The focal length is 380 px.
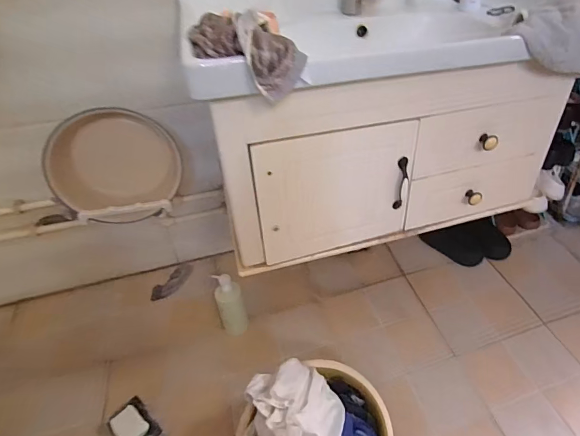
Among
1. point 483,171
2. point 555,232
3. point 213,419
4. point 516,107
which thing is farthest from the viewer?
point 555,232

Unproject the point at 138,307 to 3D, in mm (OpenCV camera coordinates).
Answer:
(-453, 264, 1270)

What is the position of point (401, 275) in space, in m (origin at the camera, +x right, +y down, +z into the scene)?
(0.373, 0.188, 1.258)

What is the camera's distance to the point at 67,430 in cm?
101.8

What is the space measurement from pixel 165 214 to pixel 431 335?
866mm

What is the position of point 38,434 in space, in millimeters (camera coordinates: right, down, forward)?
(-561, 483, 1003)

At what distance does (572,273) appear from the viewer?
123.8 cm

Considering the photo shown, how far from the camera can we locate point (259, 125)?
2.129 ft

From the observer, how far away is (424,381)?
997 millimetres

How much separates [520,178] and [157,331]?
42.64 inches

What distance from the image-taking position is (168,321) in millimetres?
1234

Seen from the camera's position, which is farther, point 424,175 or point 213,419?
point 213,419

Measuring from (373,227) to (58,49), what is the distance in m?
0.855

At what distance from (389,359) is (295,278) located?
1.247 ft

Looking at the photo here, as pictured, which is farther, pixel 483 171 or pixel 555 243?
pixel 555 243

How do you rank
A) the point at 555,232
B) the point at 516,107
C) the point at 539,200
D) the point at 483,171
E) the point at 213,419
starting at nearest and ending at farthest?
the point at 516,107 < the point at 483,171 < the point at 213,419 < the point at 539,200 < the point at 555,232

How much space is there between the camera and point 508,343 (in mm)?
1071

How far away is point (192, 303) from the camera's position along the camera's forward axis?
1275mm

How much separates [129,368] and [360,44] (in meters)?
1.038

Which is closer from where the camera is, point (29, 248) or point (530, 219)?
point (29, 248)

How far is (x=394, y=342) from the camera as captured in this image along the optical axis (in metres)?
1.097

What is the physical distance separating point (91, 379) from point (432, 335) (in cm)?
91.6

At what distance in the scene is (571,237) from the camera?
1.283 m
